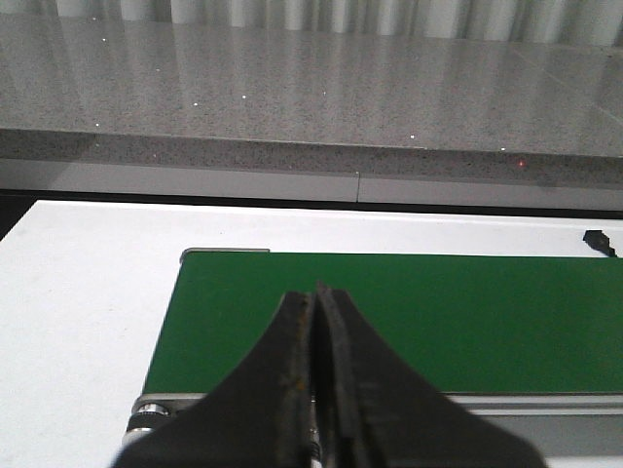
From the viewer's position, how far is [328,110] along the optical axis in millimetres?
678

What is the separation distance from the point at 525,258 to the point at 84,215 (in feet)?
1.664

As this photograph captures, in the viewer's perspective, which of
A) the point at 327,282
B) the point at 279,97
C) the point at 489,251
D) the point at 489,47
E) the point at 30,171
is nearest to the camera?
the point at 327,282

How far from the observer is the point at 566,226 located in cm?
62.6

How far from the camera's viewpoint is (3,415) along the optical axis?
0.365 m

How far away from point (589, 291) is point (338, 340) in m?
0.401

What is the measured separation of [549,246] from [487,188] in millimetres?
102

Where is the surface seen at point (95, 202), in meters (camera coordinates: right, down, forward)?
(-0.284, -0.013, 0.629)

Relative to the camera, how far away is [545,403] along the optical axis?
326 millimetres

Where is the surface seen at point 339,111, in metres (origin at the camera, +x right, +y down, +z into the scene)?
(0.038, -0.143, 0.680)

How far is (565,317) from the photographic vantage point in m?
0.387

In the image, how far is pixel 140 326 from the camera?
449 mm

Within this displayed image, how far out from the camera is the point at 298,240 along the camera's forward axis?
0.575 metres

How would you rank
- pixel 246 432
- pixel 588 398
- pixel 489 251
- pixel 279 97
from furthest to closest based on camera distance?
pixel 279 97 → pixel 489 251 → pixel 588 398 → pixel 246 432

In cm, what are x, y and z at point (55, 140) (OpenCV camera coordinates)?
(-31.1, -8.7, 58.5)

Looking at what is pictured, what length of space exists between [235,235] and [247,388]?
512 millimetres

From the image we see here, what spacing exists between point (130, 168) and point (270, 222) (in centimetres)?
18.9

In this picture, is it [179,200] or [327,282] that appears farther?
[179,200]

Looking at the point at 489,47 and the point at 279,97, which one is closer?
the point at 279,97

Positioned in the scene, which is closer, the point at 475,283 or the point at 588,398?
the point at 588,398

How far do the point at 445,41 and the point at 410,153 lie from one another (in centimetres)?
63.1

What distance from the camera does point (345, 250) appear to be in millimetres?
563

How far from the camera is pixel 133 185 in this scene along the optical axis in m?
0.623
